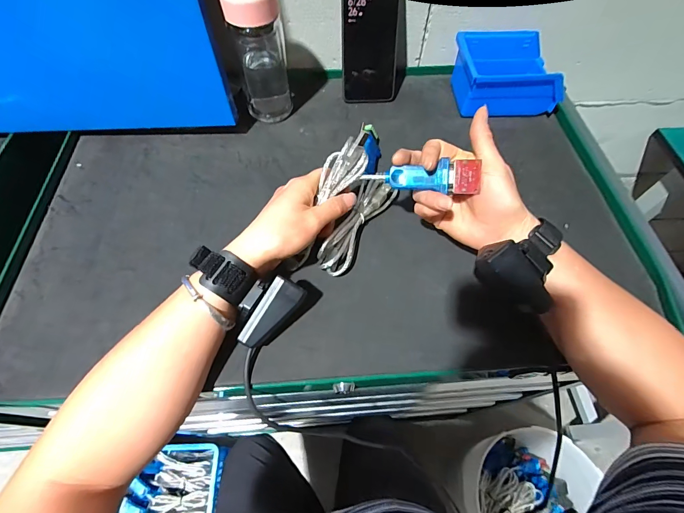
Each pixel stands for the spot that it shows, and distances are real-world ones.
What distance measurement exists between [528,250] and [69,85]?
3.235 ft

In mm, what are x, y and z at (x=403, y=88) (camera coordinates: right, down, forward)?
(98, -267, 543)

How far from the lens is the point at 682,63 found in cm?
76.9

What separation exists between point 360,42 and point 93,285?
0.455 meters

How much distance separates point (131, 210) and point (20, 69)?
1.977ft

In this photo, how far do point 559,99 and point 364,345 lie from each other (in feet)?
1.444

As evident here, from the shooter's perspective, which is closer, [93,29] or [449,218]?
[449,218]

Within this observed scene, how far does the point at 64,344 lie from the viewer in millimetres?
330

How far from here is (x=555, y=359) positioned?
32.3cm

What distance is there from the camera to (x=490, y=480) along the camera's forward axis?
0.854 metres

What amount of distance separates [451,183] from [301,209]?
14.3cm

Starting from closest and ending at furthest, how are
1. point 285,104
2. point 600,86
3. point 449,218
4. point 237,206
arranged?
1. point 449,218
2. point 237,206
3. point 285,104
4. point 600,86

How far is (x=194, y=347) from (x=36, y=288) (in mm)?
226

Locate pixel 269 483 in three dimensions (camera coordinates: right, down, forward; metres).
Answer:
(-0.125, 0.393, 0.590)

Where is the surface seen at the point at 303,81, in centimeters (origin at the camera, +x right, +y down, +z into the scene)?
(-6.1, -27.7, 53.7)

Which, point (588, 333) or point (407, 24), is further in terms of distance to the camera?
point (407, 24)

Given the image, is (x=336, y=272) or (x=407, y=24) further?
(x=407, y=24)

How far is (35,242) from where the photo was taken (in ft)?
1.275

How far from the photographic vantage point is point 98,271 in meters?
0.375

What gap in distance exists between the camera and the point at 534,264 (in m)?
0.290

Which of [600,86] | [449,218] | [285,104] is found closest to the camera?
[449,218]

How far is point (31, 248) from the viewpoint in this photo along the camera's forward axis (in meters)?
0.384

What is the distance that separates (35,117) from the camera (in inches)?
29.50
